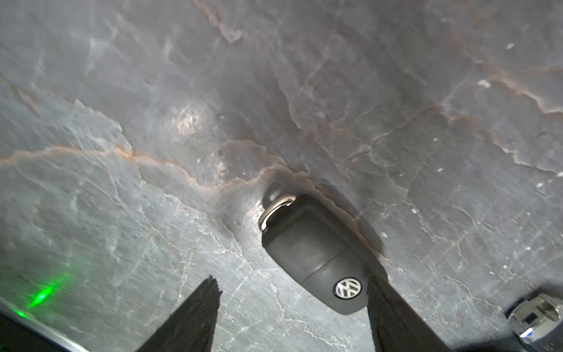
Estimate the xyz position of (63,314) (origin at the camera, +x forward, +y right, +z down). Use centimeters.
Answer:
(13.9, -12.7, 7.5)

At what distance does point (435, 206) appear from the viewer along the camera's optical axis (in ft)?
0.351

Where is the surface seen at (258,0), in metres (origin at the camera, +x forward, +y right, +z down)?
(0.079, -0.008, -0.060)

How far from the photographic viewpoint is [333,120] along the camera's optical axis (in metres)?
0.093

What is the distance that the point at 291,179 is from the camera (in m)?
0.104

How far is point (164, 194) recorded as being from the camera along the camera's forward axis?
0.355 ft

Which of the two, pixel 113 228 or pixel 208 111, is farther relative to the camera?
pixel 113 228

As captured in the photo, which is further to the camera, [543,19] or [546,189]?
[546,189]

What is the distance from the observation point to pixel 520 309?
4.95 inches

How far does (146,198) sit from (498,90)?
163 mm

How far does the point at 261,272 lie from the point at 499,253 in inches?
5.16

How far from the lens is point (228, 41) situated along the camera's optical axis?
8.4 cm

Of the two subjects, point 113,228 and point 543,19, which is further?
point 113,228

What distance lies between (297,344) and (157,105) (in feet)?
0.501

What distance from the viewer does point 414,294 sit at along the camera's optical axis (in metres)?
0.128

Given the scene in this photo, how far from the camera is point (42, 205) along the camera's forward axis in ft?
0.368

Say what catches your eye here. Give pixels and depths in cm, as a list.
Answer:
- black car key (314, 252): 9.9 cm

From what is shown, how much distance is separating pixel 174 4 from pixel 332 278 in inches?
4.83
